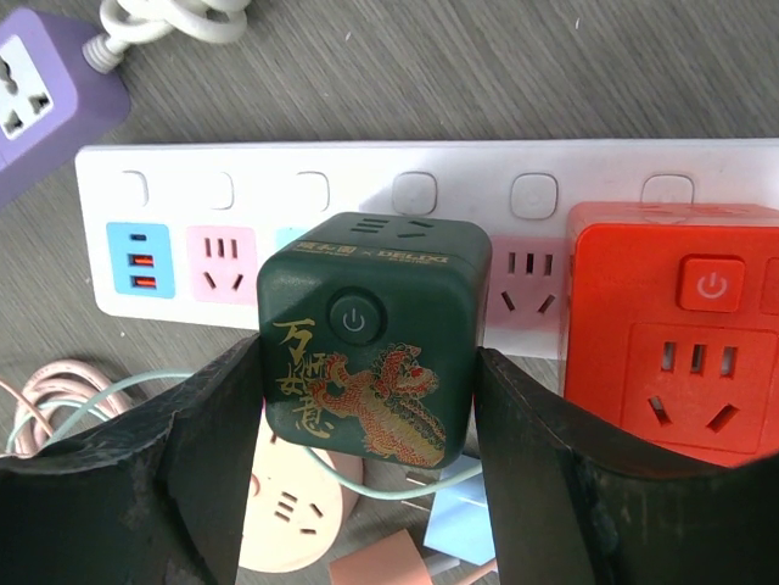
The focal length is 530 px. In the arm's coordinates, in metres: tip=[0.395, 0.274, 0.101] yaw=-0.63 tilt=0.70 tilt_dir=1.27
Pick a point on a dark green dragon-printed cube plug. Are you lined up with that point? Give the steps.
Dark green dragon-printed cube plug: pixel (373, 287)
Spot straight below the gripper: (370, 353)
Gap right in the image ≈ 0.006 m
Gap up in the image ≈ 0.024 m
Image right, in the arm's axes = (cos(yaw), sin(yaw)) = (cos(-0.63), sin(-0.63)) = (0.808, -0.589)
Image up, in the arm's axes = (-sin(yaw), cos(yaw)) = (0.589, 0.808)
Move = gap right × image right + gap up × image up = 0.006 × (0.808, -0.589) + 0.024 × (0.589, 0.808) = (0.019, 0.016) m
Goal = tip + move = (0.395, 0.274) + (0.019, 0.016) = (0.414, 0.290) m
Distance to move = √(0.019² + 0.016²) = 0.025 m
Lined up (within 0.02 m)? 0.025 ≥ 0.02, so no
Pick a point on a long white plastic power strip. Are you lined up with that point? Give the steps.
Long white plastic power strip: pixel (509, 185)
Spot straight below the gripper: (370, 353)
Gap right in the image ≈ 0.034 m
Gap up in the image ≈ 0.046 m
Image right, in the arm's axes = (cos(yaw), sin(yaw)) = (cos(-0.63), sin(-0.63)) = (0.808, -0.589)
Image up, in the arm's axes = (-sin(yaw), cos(yaw)) = (0.589, 0.808)
Move = gap right × image right + gap up × image up = 0.034 × (0.808, -0.589) + 0.046 × (0.589, 0.808) = (0.055, 0.017) m
Goal = tip + move = (0.395, 0.274) + (0.055, 0.017) = (0.450, 0.291) m
Distance to move = √(0.055² + 0.017²) = 0.058 m
Lined up (within 0.02 m)? 0.058 ≥ 0.02, so no
